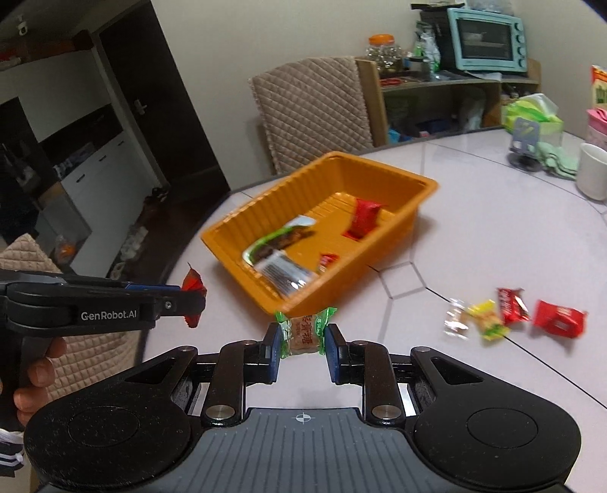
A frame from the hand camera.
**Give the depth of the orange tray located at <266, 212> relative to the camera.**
The distance from the camera to the orange tray located at <266, 212> comes out to 43.5 centimetres.

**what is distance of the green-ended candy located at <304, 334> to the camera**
The green-ended candy located at <304, 334> lies at roughly 13.6 centimetres from the camera.

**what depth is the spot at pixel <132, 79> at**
The distance from the camera to the spot at pixel <132, 79> comes out to 206.0 centimetres.

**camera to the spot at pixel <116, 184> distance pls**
Along the camera's viewing axis, the spot at pixel <116, 184> is 213.3 centimetres out.

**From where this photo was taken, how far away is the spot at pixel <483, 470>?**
The spot at pixel <483, 470> sits 3.3 centimetres from the camera.

